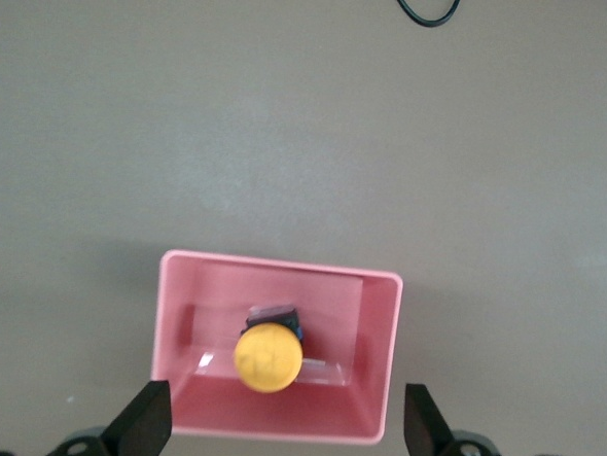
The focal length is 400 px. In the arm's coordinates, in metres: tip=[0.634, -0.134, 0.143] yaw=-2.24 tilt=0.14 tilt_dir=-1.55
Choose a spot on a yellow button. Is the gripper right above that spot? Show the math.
Yellow button: at (268, 350)
Spot straight below the gripper: (285, 350)
Gap right in the picture ≈ -0.009 m
Gap up in the picture ≈ 0.000 m
Picture right, in the arm's axes = (cos(yaw), sin(yaw)) = (cos(-2.24), sin(-2.24)) = (-0.620, -0.784)
Picture up, in the arm's axes = (-sin(yaw), cos(yaw)) = (0.784, -0.620)
Move = gap right × picture right + gap up × picture up = -0.009 × (-0.620, -0.784) + 0.000 × (0.784, -0.620) = (0.006, 0.007) m
Goal = tip + move = (0.634, -0.134) + (0.006, 0.007) = (0.640, -0.127) m
Length of the move = √(0.006² + 0.007²) = 0.009 m
Lined up (within 0.02 m)? 0.009 < 0.02, so yes
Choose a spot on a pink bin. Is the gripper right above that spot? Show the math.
Pink bin: at (333, 404)
Spot straight below the gripper: (285, 350)
Gap right in the picture ≈ 0.037 m
Gap up in the picture ≈ -0.060 m
Picture right, in the arm's axes = (cos(yaw), sin(yaw)) = (cos(-2.24), sin(-2.24)) = (-0.620, -0.784)
Picture up, in the arm's axes = (-sin(yaw), cos(yaw)) = (0.784, -0.620)
Move = gap right × picture right + gap up × picture up = 0.037 × (-0.620, -0.784) + (-0.060) × (0.784, -0.620) = (-0.070, 0.008) m
Goal = tip + move = (0.634, -0.134) + (-0.070, 0.008) = (0.564, -0.126) m
Length of the move = √((-0.070)² + 0.008²) = 0.070 m
Lined up (within 0.02 m)? 0.070 ≥ 0.02, so no
